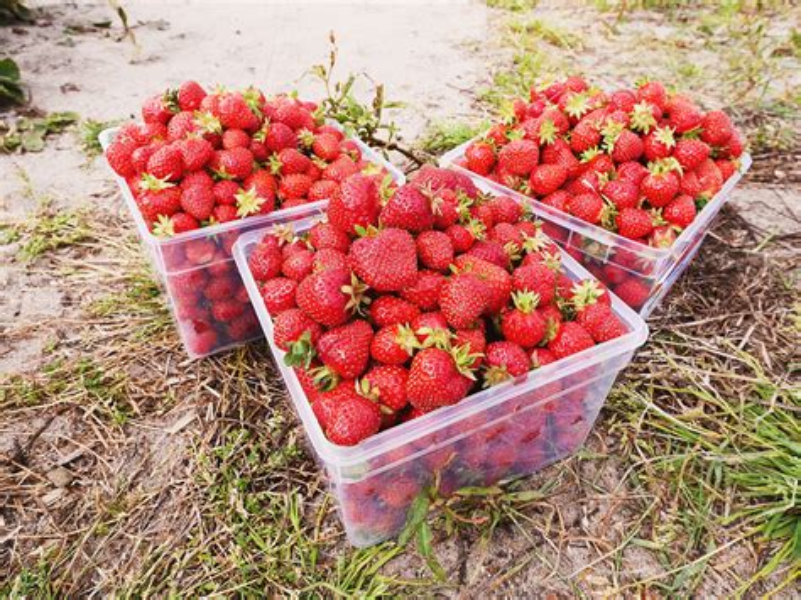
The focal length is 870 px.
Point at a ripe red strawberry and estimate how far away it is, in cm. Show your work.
Location: (438, 379)
Edges: (408, 394), (474, 357)
Size in pixels = sqrt((474 - 408)**2 + (394 - 357)**2) = 76 px
Real size ~ 4.2 cm
Depth = focal length * real size / size in pixels = 870 * 4.2 / 76 = 48.1 cm
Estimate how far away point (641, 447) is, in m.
0.639
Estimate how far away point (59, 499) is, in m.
0.610
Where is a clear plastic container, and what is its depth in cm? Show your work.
Location: (457, 428)
Edges: (315, 452), (605, 398)
Size in pixels = sqrt((605 - 315)**2 + (452 - 398)**2) = 295 px
Real size ~ 18.5 cm
Depth = focal length * real size / size in pixels = 870 * 18.5 / 295 = 54.6 cm
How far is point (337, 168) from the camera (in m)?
0.696
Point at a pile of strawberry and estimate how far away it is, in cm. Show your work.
Location: (421, 300)
Edges: (269, 310), (600, 286)
Size in pixels = sqrt((600 - 269)**2 + (310 - 286)**2) = 332 px
Real size ~ 20.0 cm
Depth = focal length * real size / size in pixels = 870 * 20.0 / 332 = 52.4 cm
